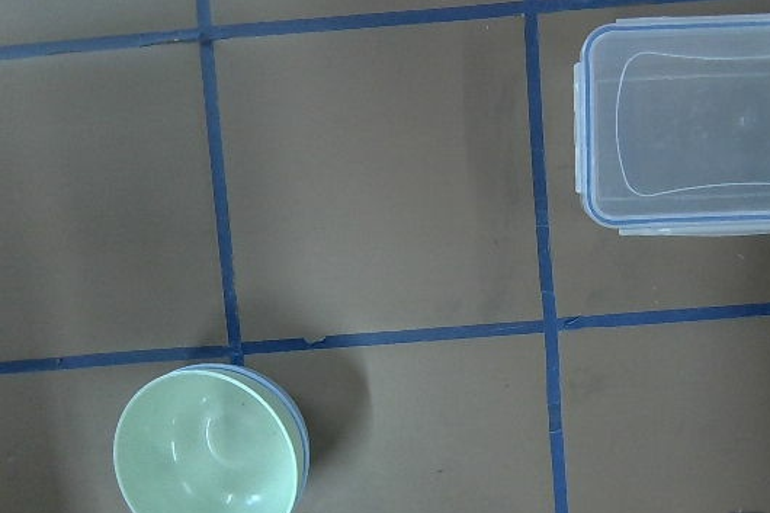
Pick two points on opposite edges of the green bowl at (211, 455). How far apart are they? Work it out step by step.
Physical size: about 13.3 cm
Opposite edges: (114, 461), (305, 461)
Size in pixels = 305 - 114 = 191 px
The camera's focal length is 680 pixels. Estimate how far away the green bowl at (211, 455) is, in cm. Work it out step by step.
Depth = focal length * physical size / size in pixels = 680 * 13.3 / 191 = 47.4 cm
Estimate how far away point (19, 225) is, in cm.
51.7
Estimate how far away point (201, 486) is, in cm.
51.7
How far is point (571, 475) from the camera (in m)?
0.531
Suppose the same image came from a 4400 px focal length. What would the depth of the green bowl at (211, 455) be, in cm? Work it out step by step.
Depth = focal length * physical size / size in pixels = 4400 * 13.3 / 191 = 306.4 cm
